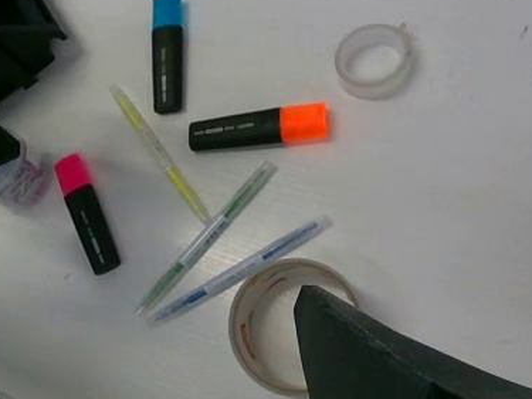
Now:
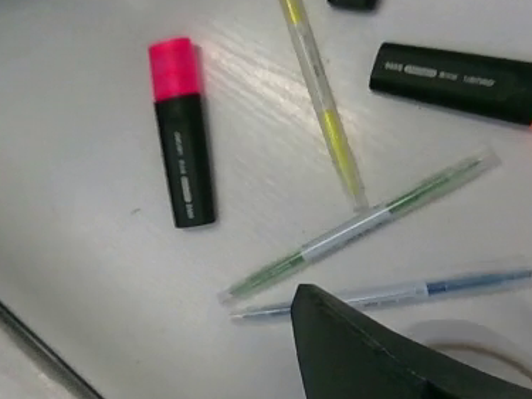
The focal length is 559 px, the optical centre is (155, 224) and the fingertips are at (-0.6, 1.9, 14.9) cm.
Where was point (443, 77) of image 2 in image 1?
[227, 129]
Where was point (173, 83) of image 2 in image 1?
[74, 180]
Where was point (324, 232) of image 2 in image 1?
[190, 243]
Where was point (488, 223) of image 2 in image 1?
[282, 204]
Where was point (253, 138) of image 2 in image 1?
[131, 202]
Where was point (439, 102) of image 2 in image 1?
[231, 146]
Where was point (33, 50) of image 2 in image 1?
out of view
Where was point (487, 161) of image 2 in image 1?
[268, 169]
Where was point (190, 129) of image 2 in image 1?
[90, 207]
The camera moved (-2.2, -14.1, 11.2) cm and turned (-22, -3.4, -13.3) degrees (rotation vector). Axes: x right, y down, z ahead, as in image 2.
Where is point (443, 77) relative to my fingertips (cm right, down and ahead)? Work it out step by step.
Same point in image 1: (227, 129)
Lens distortion: small
With the camera's turn undone = (227, 129) rotated by (22, 3.4, 13.3) degrees = (326, -93)
Disparity in y = -93 − 77 = -170 px
Pixels from centre = -93 − 224 = -317 px
Depth = (focal length × move down − pixels from centre × move ahead) ÷ disparity = (559 × (-14.1) − (-317) × 11.2) ÷ (-170) = (-7881.9 − (-3550.4)) ÷ (-170) = -4331.5 ÷ (-170) = 25.5 cm
Right of the camera ≈ 13.3 cm
Down from the camera ≈ -6.8 cm
From the fingertips = (right, down, depth) − fingertips = (13.3, -6.8, 25.5) − (-0.6, 1.9, 14.9) = (13.9, -8.7, 10.6) cm
Between the fingers? no
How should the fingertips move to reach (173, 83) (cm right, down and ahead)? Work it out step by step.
Same point in image 1: (74, 180)
Lens distortion: small
With the camera's turn undone = (74, 180) rotated by (22, 3.4, 13.3) degrees = (141, -68)
Disparity in y = -68 − 83 = -151 px
Pixels from centre = -68 − 224 = -292 px
Depth = (focal length × move down − pixels from centre × move ahead) ÷ disparity = (559 × (-14.1) − (-292) × 11.2) ÷ (-151) = (-7881.9 − (-3270.4)) ÷ (-151) = -4611.5 ÷ (-151) = 30.5 cm
Right of the camera = (x − centre x) × depth ÷ focal length = (173 − 155) × 30.5 ÷ 559 = 1.0 cm
Down from the camera = (y − centre y) × depth ÷ focal length = (83 − 224) × 30.5 ÷ 559 = -7.7 cm
From the fingertips = (right, down, depth) − fingertips = (1.0, -7.7, 30.5) − (-0.6, 1.9, 14.9) = (1.6, -9.6, 15.6) cm
Between the fingers? no
